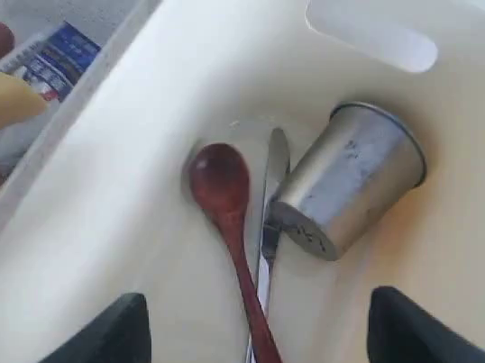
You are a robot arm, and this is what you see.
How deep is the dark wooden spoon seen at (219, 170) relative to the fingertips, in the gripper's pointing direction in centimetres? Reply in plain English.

About 19.3 centimetres.

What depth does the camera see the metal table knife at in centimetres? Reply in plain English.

The metal table knife sits about 33.2 centimetres away.

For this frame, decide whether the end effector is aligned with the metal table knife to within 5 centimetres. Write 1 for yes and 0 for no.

1

